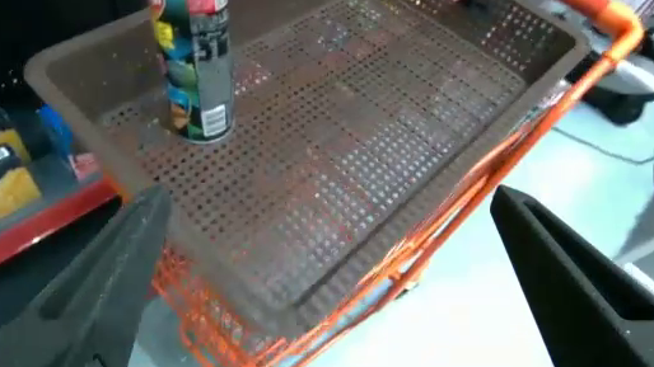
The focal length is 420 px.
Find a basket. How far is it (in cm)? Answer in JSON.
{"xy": [389, 86], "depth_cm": 53.7}
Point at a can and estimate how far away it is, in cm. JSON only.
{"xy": [186, 0], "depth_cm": 31.9}
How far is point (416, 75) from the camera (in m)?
0.556
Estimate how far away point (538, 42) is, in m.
0.548
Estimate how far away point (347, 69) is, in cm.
54.1
